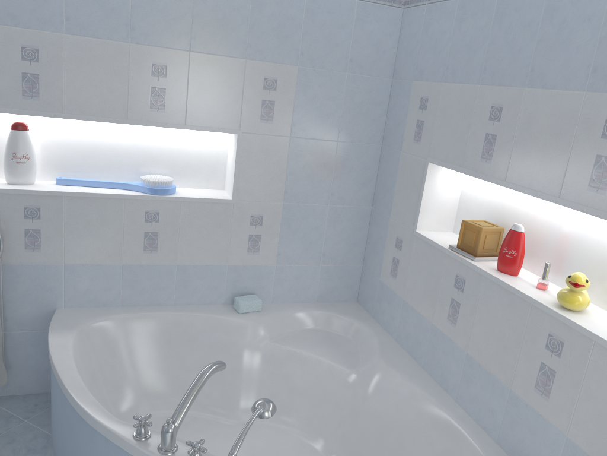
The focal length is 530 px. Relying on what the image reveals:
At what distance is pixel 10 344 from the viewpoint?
2437 mm

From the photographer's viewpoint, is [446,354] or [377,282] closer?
[446,354]

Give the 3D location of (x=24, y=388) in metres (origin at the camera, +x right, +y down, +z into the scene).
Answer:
(-1.33, 0.76, 2.52)

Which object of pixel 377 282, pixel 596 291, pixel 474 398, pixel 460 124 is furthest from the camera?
pixel 377 282

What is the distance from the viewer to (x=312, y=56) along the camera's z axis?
2.50 m

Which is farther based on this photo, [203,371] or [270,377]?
[270,377]

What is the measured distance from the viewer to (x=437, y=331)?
7.30 ft

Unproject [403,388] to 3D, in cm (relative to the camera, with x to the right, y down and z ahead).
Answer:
(42, 67, 220)

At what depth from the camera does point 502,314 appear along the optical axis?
1855 mm

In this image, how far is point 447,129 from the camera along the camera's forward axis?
7.21ft

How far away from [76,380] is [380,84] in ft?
6.26

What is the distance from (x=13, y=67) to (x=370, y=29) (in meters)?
1.58

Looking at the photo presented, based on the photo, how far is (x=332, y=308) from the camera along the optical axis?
2.85 meters

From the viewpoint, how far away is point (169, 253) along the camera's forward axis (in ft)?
8.38

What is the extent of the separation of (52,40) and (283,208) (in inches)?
49.3

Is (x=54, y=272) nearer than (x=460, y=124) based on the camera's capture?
No

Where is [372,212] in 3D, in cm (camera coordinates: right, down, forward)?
(37, -8, 282)

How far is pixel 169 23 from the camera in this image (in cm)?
226

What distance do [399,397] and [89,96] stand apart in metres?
1.83

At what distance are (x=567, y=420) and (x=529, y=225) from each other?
730 millimetres

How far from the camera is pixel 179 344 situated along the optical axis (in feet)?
8.37

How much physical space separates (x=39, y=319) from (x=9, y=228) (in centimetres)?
45

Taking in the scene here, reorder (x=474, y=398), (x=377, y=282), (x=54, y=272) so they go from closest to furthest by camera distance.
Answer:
(x=474, y=398), (x=54, y=272), (x=377, y=282)
